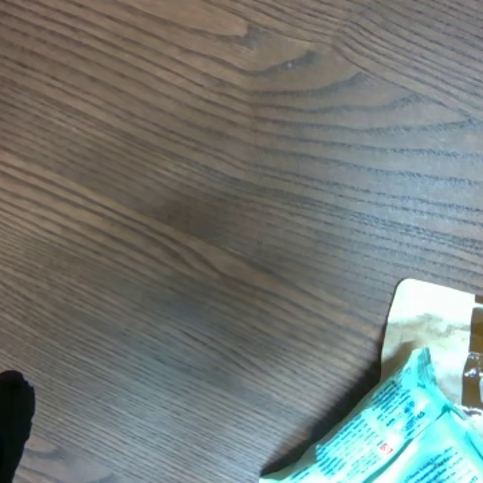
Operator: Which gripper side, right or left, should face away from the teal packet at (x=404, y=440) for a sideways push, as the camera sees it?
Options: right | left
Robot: left
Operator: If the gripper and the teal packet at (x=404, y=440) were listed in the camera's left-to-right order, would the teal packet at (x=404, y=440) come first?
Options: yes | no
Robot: no
